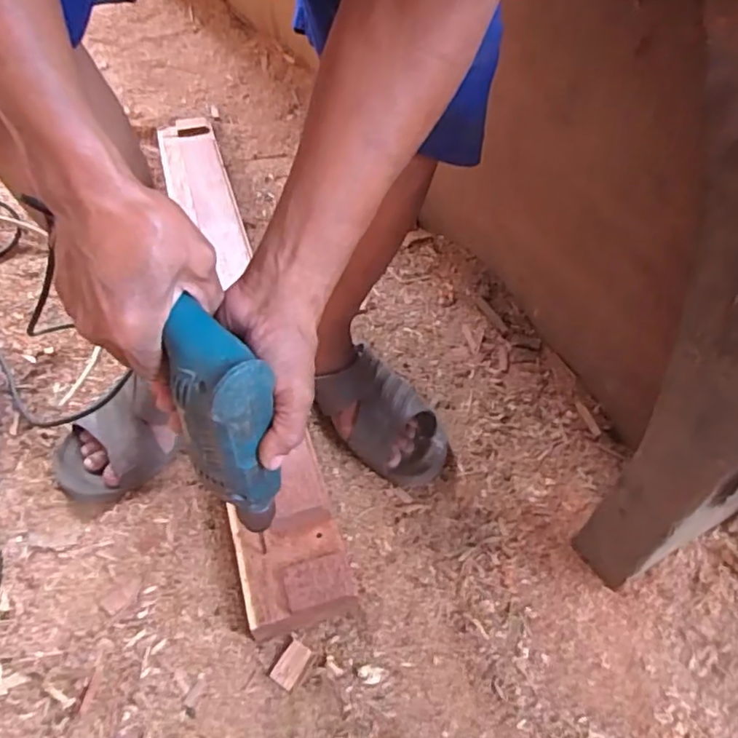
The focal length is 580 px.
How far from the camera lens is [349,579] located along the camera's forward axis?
0.557 m

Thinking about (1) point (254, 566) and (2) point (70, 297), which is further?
(1) point (254, 566)

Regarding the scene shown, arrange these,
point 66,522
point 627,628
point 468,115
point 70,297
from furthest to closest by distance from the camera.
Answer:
point 66,522, point 627,628, point 468,115, point 70,297

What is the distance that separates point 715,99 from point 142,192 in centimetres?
38.8

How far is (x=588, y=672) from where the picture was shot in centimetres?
52.9

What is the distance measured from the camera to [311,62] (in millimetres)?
1312

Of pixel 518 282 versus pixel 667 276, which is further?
pixel 518 282

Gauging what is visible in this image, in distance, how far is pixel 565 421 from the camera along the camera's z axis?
0.725 metres

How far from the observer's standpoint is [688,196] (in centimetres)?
54.1

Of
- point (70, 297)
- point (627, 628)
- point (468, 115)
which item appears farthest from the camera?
point (627, 628)

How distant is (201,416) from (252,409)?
3.2 cm

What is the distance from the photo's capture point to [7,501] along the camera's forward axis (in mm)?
610

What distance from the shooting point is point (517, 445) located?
709 mm

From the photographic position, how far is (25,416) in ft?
2.274

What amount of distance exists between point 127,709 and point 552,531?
1.431 ft

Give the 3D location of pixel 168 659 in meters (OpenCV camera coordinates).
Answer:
(-0.181, 0.263, 0.525)

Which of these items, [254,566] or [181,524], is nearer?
[254,566]

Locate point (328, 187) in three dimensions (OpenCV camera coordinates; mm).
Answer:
(-26, -115, 368)

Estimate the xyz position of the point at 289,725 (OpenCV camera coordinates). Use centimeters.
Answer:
(-7.0, 31.3, 51.1)

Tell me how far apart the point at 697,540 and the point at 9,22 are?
26.02 inches

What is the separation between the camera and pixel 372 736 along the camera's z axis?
1.630 ft

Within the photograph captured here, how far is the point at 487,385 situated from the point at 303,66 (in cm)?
93.7

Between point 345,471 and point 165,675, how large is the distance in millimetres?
278
